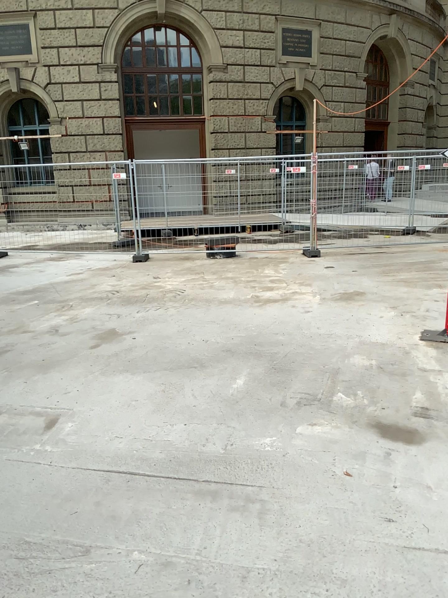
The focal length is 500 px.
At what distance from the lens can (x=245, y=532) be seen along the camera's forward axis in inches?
81.1

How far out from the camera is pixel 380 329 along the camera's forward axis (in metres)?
4.88

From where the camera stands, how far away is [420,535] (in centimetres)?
203

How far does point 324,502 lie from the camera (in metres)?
2.24

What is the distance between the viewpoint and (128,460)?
2613 millimetres

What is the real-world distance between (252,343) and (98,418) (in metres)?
1.80

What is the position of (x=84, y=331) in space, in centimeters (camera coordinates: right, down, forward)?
(-140, 34, 491)

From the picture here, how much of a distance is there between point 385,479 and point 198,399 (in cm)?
136

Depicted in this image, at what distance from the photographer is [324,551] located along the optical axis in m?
1.95

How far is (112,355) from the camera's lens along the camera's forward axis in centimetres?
428

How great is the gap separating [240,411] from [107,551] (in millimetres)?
1358

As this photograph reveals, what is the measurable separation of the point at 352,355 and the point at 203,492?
224cm

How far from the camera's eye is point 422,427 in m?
2.93

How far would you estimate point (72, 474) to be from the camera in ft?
8.20

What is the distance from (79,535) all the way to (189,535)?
46 centimetres

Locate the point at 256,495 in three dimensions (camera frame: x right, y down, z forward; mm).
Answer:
(147, 918, 2299)

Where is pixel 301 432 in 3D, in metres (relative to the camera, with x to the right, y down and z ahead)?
(0.44, 0.78, 2.88)
